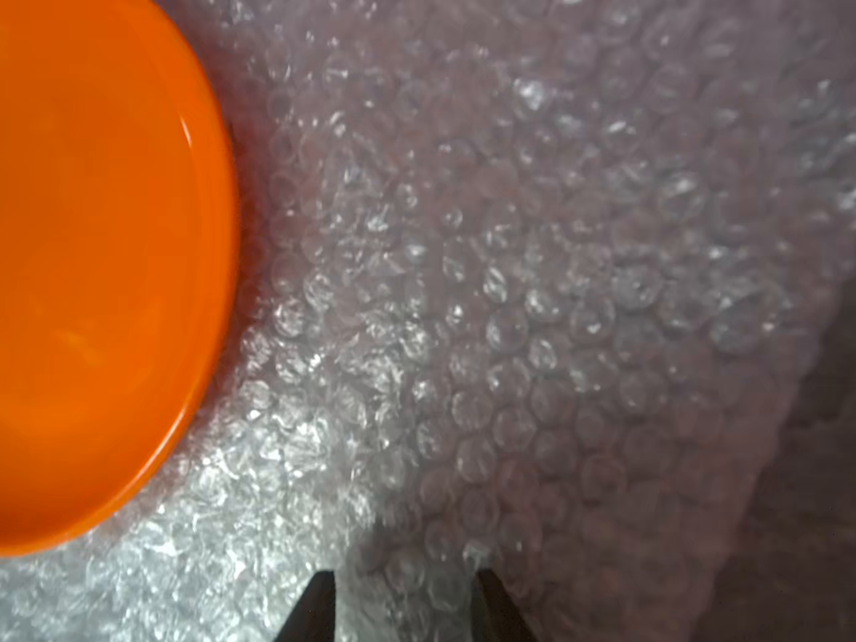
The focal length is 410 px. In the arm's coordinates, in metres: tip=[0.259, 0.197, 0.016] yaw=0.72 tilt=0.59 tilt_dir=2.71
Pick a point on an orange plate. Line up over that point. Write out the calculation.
Orange plate: pixel (28, 213)
Where the gripper would land: (405, 584)
Gap right in the picture ≈ -0.116 m
Gap up in the picture ≈ 0.094 m
Picture right, in the arm's axes = (cos(yaw), sin(yaw)) = (cos(0.72), sin(0.72)) = (0.752, 0.659)
Picture up, in the arm's axes = (-sin(yaw), cos(yaw)) = (-0.659, 0.752)
Move = gap right · picture right + gap up · picture up = -0.116 · (0.752, 0.659) + 0.094 · (-0.659, 0.752) = (-0.149, -0.006) m
Goal = tip + move = (0.259, 0.197) + (-0.149, -0.006) = (0.110, 0.191) m
Distance to move = √((-0.149)² + (-0.006)²) = 0.149 m
Lined up already (within 0.02 m)? 0.149 ≥ 0.02, so no
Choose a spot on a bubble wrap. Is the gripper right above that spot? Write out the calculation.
Bubble wrap: pixel (561, 198)
Where the gripper would land: (405, 584)
Gap right in the picture ≈ 0.037 m
Gap up in the picture ≈ 0.087 m
Picture right, in the arm's axes = (cos(yaw), sin(yaw)) = (cos(0.72), sin(0.72)) = (0.752, 0.659)
Picture up, in the arm's axes = (-sin(yaw), cos(yaw)) = (-0.659, 0.752)
Move = gap right · picture right + gap up · picture up = 0.037 · (0.752, 0.659) + 0.087 · (-0.659, 0.752) = (-0.030, 0.090) m
Goal = tip + move = (0.259, 0.197) + (-0.030, 0.090) = (0.229, 0.287) m
Distance to move = √((-0.030)² + 0.090²) = 0.095 m
Lined up (within 0.02 m)? 0.095 ≥ 0.02, so no
